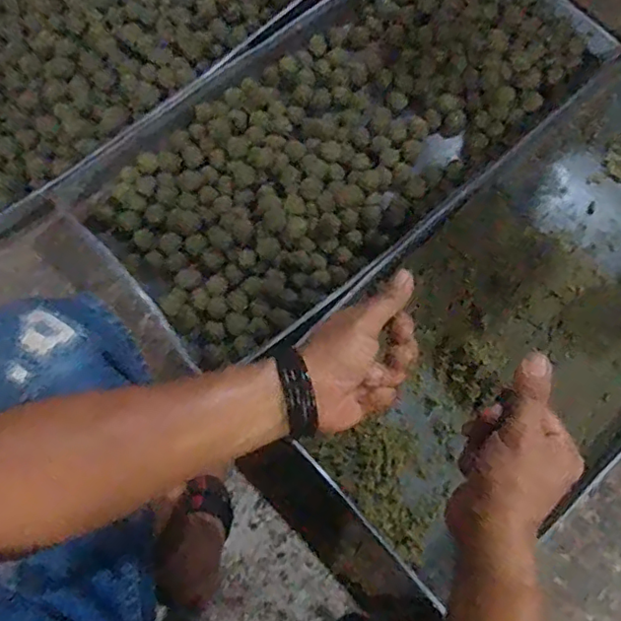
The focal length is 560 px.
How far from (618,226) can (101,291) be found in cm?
75.3

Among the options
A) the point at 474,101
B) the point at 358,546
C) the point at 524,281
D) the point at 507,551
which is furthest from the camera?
the point at 474,101

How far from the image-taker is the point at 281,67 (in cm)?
86.1

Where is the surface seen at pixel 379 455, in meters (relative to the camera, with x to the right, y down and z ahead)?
(0.089, 0.186, 0.706)

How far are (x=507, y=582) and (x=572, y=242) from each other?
2.057 feet

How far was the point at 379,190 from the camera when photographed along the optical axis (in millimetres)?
801

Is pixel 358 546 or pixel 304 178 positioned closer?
pixel 358 546

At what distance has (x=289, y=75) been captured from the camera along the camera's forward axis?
86.2 cm

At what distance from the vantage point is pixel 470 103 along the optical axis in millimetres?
845

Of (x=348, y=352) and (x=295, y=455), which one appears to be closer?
(x=348, y=352)

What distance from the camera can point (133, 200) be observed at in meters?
0.798

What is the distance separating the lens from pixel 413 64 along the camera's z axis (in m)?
0.872

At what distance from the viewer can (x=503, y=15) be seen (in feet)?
2.887

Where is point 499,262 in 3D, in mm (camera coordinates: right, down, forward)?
(263, -66, 769)

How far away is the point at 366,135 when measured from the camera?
2.751ft

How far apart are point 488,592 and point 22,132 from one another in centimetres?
82.9

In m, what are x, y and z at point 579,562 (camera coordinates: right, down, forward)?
(0.341, 0.319, 0.693)

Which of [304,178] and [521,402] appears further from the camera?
[304,178]

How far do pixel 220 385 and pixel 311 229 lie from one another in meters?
0.448

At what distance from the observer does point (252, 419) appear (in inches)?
13.92

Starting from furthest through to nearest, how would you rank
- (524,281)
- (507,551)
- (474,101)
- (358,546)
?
(474,101)
(524,281)
(358,546)
(507,551)

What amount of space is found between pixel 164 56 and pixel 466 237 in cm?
52.7

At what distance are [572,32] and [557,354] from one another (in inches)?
21.11
